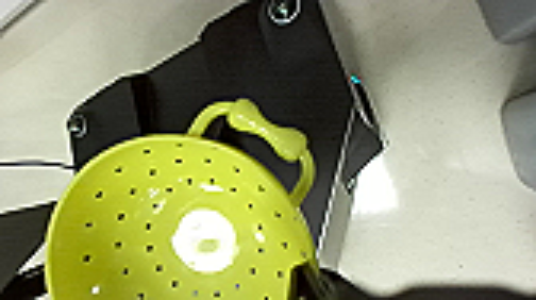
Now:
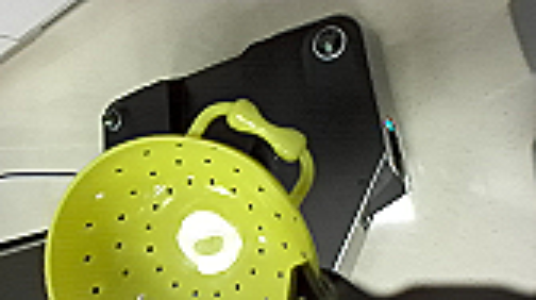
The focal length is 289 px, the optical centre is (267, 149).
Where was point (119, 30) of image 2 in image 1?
[83, 28]
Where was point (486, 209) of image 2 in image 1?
[462, 177]
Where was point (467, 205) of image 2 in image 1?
[443, 176]
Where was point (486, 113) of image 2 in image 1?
[455, 83]
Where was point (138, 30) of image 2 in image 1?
[103, 26]
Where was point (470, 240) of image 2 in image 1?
[449, 210]
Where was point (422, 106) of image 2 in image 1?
[393, 81]
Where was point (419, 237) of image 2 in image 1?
[400, 212]
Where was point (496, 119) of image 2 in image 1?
[464, 88]
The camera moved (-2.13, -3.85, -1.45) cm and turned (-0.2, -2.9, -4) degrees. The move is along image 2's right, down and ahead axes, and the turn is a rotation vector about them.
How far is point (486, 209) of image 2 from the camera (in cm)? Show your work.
Match in image 1: (462, 177)
Lens distortion: small
Without the rotation = (462, 177) rotated by (0.2, 2.9, 4) degrees = (481, 192)
Shift in y = 192 − 209 = -17 px
Pixels from centre = 192 − 149 = 43 px
Depth = (focal length × move down − pixels from centre × move ahead) ÷ shift = (289 × (-3.85) − 43 × (-1.45)) ÷ (-17) = (-1112.65 − (-62.35)) ÷ (-17) = -1050.3 ÷ (-17) = 61.8 cm
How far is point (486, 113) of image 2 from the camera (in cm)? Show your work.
Match in image 1: (455, 83)
Lens distortion: small
Without the rotation = (455, 83) rotated by (0.2, 2.9, 4) degrees = (481, 94)
Shift in y = 94 − 113 = -19 px
Pixels from centre = 94 − 149 = -55 px
Depth = (focal length × move down − pixels from centre × move ahead) ÷ shift = (289 × (-3.85) − (-55) × (-1.45)) ÷ (-19) = (-1112.65 − 79.75) ÷ (-19) = -1192.4 ÷ (-19) = 62.8 cm
